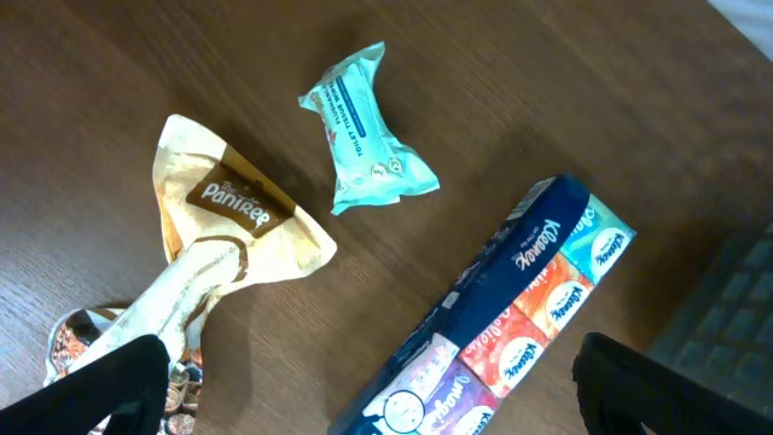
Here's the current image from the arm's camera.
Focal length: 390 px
[request] Could you check whether the gripper is right or left of the snack pouch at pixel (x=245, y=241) in this image?
[reply] right
[request] Seen in the photo, is the snack pouch positioned left or right of the multicolour tissue pack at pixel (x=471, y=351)?
[reply] left
[request] Direction check: does moving the snack pouch to the teal wipes packet mean going left or right in the image?
[reply] right
[request] Up or down: where is the teal wipes packet in the image relative to the multicolour tissue pack?
[reply] up
[request] Does the teal wipes packet need to move down or up in the image so that it reaches the snack pouch?
[reply] down
